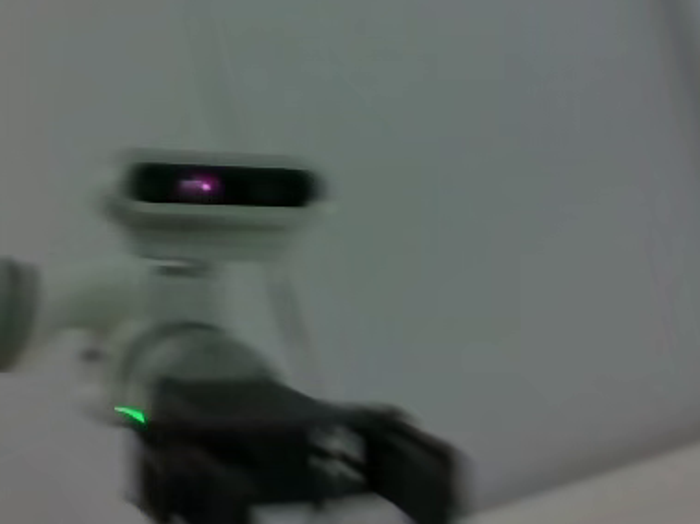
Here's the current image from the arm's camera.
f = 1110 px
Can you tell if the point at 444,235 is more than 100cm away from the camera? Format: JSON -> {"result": false}
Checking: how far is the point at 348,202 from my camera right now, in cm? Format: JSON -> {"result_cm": 82.3}
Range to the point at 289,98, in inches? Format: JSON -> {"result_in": 31.9}
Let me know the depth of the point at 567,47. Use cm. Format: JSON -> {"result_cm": 84.2}
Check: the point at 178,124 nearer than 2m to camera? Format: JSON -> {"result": true}
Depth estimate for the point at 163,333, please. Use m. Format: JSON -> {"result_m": 0.506}
